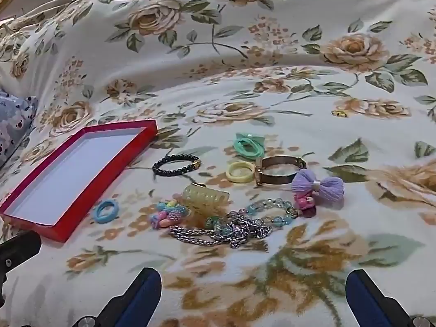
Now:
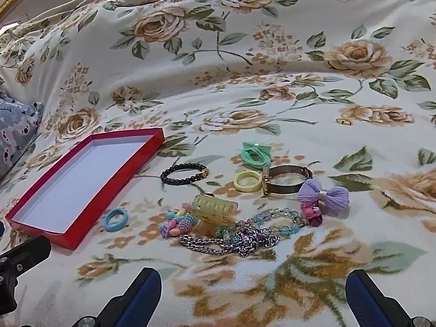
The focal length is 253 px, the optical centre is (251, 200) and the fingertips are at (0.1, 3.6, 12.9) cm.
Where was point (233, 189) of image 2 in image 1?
[225, 179]
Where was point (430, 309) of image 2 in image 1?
[427, 303]
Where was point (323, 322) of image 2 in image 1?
[317, 316]
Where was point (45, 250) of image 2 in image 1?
[35, 246]
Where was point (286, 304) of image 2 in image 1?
[278, 297]
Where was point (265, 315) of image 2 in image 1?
[256, 308]
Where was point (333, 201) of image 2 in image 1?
[327, 191]
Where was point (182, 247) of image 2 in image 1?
[172, 239]
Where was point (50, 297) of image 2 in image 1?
[40, 291]
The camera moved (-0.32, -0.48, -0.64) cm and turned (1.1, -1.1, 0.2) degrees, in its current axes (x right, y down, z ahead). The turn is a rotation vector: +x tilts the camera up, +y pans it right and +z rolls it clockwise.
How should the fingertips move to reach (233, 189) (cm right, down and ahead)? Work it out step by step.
Match in image 1: (225, 179)
Lens distortion: small
Corrected for the turn = (225, 179) rotated by (-1.1, 1.1, -0.2) degrees = (230, 184)
Disparity in y = 184 - 189 = -5 px, too small to triangulate
Estimated depth ~ 31.0 cm
Right of the camera = (x - centre x) * depth / focal length = (233 - 251) * 31.0 / 253 = -2.2 cm
Down from the camera = (y - centre y) * depth / focal length = (189 - 200) * 31.0 / 253 = -1.3 cm
From the fingertips = (right, down, depth) - fingertips = (-2.2, -1.3, 31.0) - (0.1, 3.6, 12.9) = (-2.3, -4.9, 18.1) cm
Between the fingers? no
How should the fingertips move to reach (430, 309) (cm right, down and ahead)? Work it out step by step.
Match in image 1: (427, 303)
Lens distortion: too large to triangulate
Estimated depth ~ 14.2 cm
Right of the camera ~ 13.5 cm
Down from the camera ~ 8.2 cm
From the fingertips = (right, down, depth) - fingertips = (13.5, 8.2, 14.2) - (0.1, 3.6, 12.9) = (13.4, 4.6, 1.3) cm
Between the fingers? no
